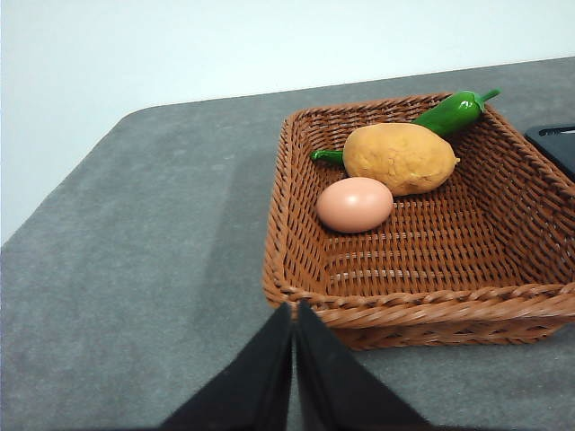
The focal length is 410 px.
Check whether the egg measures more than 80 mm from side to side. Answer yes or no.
no

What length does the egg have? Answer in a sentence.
The span of the egg along its longest direction is 60 mm.

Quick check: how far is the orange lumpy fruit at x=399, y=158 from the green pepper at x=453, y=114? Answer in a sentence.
distance from the orange lumpy fruit to the green pepper is roughly 85 mm

